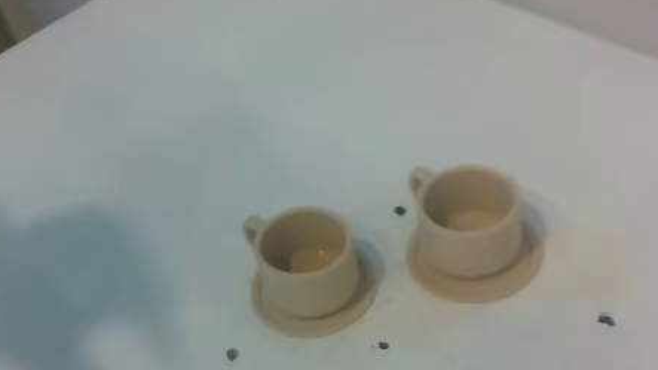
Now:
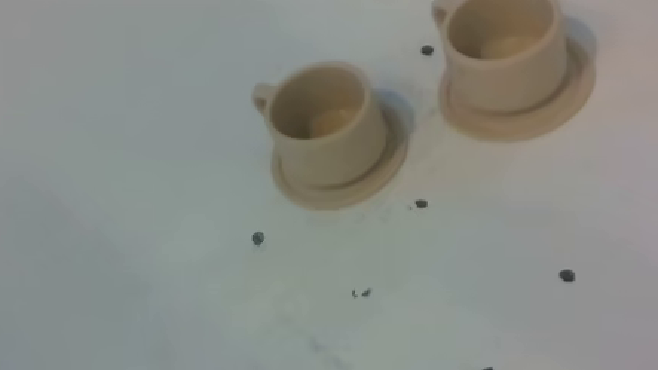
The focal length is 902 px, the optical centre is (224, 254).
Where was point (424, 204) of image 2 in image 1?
[385, 346]
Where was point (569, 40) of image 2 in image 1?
[525, 225]
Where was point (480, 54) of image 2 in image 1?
[447, 223]
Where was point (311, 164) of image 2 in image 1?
[290, 295]
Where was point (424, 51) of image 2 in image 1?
[397, 211]
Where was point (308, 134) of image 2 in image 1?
[289, 267]
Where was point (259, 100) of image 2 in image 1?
[249, 230]
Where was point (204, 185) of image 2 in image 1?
[186, 297]
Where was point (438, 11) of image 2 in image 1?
[415, 180]
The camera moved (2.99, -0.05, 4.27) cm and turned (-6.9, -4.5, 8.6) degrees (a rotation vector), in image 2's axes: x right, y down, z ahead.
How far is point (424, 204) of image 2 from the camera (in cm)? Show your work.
In image 1: (385, 346)
Lens distortion: small
Without the rotation = (385, 346) rotated by (6.9, 4.5, -8.6) degrees = (462, 207)
Shift in x = 462 − 424 = 38 px
Pixels from centre = 462 − 224 = 238 px
Depth = (focal length × move right − pixels from centre × move ahead) ÷ shift = (902 × 2.99 − 238 × 4.27) ÷ 38 = (2696.98 − 1016.26) ÷ 38 = 1680.72 ÷ 38 = 44.2 cm
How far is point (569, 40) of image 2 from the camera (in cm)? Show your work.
In image 1: (525, 225)
Lens distortion: small
Without the rotation = (525, 225) rotated by (6.9, 4.5, -8.6) degrees = (594, 61)
Shift in x = 594 − 569 = 25 px
Pixels from centre = 594 − 224 = 370 px
Depth = (focal length × move right − pixels from centre × move ahead) ÷ shift = (902 × 2.99 − 370 × 4.27) ÷ 25 = (2696.98 − 1579.9) ÷ 25 = 1117.08 ÷ 25 = 44.7 cm
